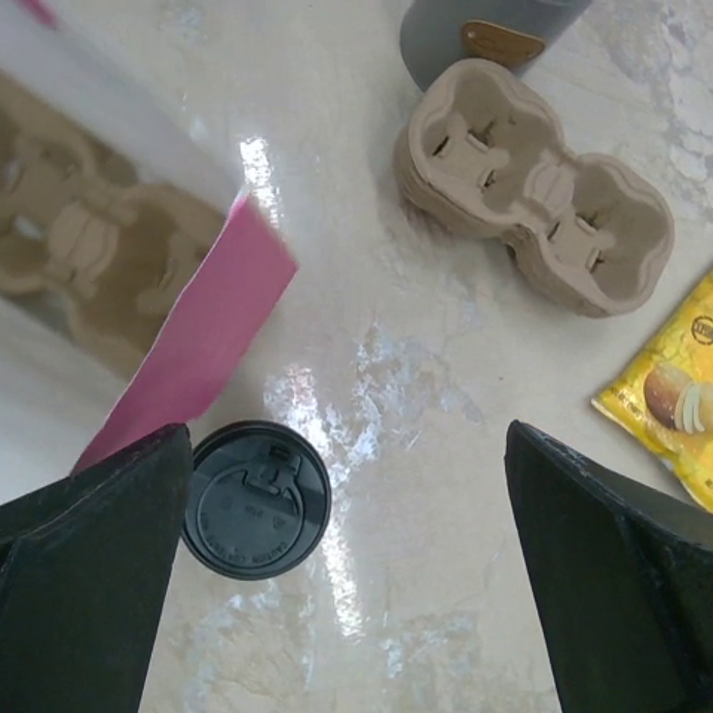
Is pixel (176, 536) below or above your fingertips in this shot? below
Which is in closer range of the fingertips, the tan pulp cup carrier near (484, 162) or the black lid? the black lid
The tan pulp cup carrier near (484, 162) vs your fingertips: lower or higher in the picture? higher
